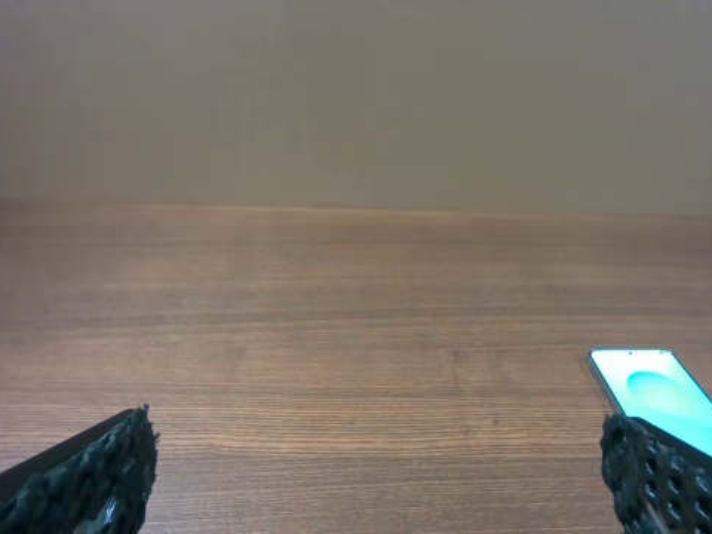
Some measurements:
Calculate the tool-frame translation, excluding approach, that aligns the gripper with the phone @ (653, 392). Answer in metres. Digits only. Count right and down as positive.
+0.191, +0.161
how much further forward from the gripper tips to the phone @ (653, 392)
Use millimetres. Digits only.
201
